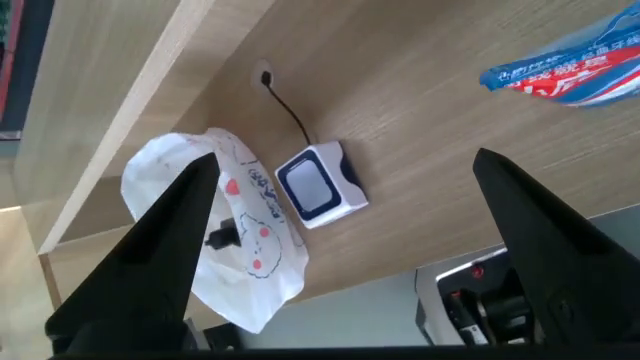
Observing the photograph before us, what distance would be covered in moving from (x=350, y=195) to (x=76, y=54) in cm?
41.1

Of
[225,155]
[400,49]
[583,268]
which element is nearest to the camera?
[583,268]

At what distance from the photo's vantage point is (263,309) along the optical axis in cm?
48.8

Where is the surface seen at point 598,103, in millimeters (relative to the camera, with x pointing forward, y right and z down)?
(326, 280, -76)

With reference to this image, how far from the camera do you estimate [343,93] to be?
492mm

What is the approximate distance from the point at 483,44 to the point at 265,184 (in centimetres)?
38.4

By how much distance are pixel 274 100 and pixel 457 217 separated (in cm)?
35.8

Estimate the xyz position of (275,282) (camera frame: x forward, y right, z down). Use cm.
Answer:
(49.5, -6.7, 15.7)

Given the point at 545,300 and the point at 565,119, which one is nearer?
the point at 545,300

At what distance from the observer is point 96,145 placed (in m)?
0.419

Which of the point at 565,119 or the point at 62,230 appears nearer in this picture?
the point at 565,119

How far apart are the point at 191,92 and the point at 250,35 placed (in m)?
0.175

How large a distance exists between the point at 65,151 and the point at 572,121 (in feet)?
2.214

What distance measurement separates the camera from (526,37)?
1.154ft

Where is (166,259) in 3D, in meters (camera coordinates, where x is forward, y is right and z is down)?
(0.084, -0.039, 0.021)

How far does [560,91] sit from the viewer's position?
0.261 m

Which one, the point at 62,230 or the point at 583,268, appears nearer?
the point at 583,268

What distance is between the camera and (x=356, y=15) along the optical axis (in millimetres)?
458

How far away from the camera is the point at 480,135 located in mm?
392

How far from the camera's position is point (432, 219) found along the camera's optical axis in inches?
17.34

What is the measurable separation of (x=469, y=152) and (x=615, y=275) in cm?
35.9

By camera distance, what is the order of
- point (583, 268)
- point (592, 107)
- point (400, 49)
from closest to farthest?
point (583, 268) < point (592, 107) < point (400, 49)

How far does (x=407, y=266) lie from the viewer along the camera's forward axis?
472 millimetres
